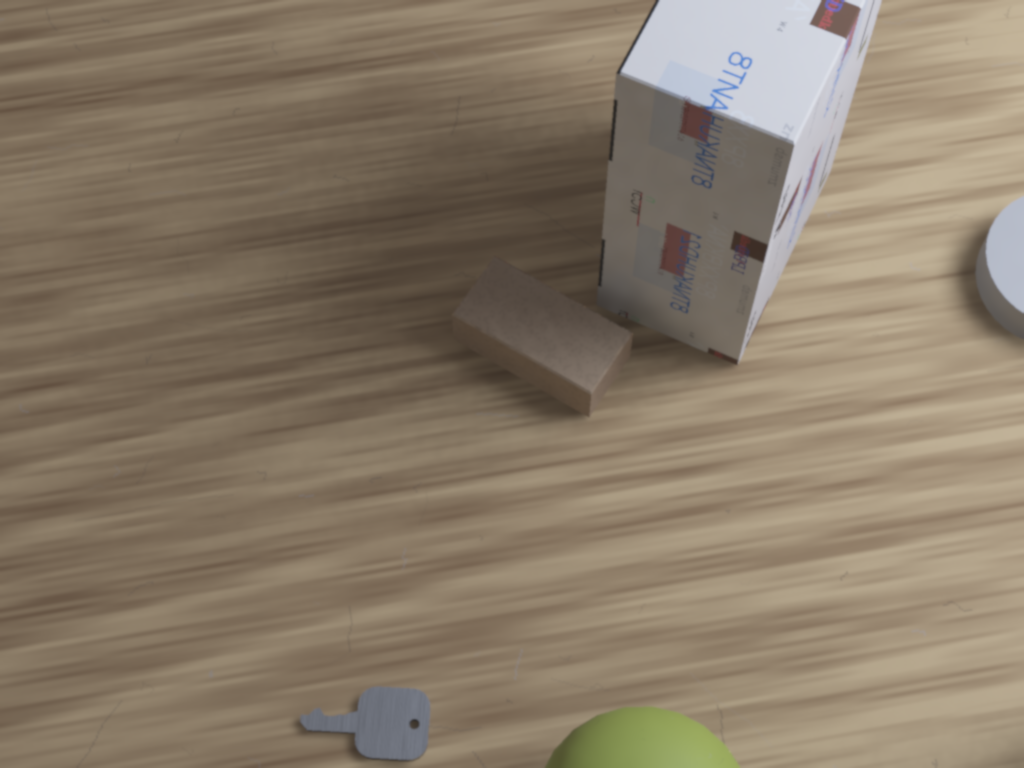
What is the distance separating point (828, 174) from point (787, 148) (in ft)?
0.64

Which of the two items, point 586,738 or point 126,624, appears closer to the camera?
point 586,738

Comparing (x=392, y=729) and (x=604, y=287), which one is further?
(x=604, y=287)

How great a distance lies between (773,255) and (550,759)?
207mm

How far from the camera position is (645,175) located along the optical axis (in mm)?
653

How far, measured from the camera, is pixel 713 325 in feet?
2.39

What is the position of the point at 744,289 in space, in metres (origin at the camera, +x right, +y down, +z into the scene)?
(0.088, -0.036, 0.692)

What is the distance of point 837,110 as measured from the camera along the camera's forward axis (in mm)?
693

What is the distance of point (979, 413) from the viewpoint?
74.2 cm

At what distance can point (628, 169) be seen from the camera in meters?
0.66

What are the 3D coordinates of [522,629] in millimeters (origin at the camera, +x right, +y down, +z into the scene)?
(4, 95, 706)

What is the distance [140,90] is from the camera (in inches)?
31.77

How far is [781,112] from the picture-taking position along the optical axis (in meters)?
0.60

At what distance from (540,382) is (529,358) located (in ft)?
0.06

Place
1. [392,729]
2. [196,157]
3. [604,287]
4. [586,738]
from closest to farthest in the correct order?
[586,738] → [392,729] → [604,287] → [196,157]

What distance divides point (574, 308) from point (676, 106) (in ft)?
0.48

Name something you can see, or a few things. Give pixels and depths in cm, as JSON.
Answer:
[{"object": "box", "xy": [722, 157], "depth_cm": 62.0}]

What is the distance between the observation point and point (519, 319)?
733 mm
